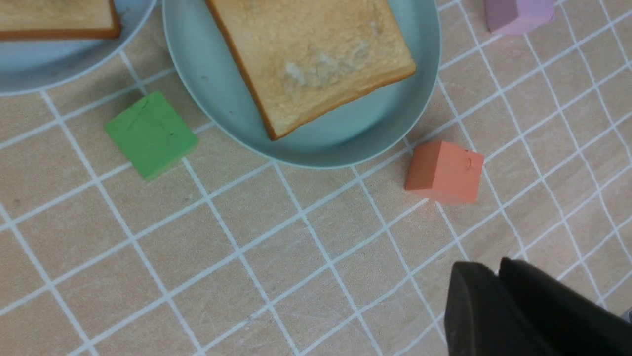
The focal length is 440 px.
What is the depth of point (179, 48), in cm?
27.0
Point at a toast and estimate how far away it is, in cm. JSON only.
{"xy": [319, 50], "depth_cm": 29.1}
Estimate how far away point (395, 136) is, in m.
0.306
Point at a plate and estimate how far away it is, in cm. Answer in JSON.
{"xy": [356, 131], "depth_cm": 31.5}
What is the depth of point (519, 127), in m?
0.364
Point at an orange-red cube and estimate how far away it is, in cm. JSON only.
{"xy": [446, 166], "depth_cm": 30.0}
